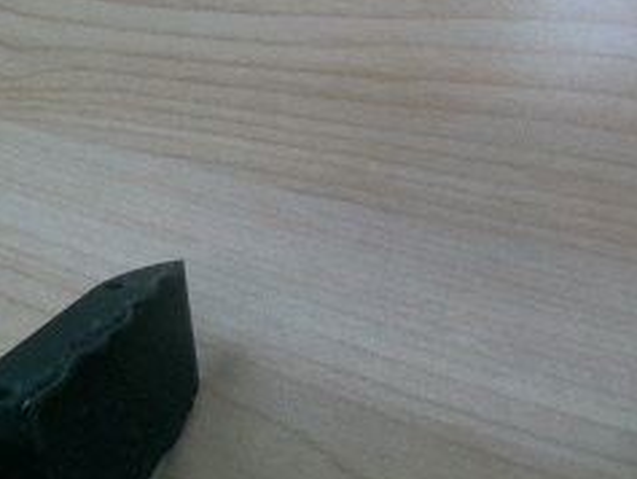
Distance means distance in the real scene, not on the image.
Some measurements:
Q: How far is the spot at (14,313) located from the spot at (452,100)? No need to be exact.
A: approx 9 centimetres
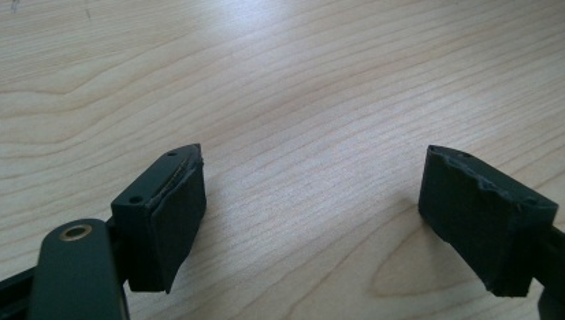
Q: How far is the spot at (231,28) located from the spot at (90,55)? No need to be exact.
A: approx 7 centimetres
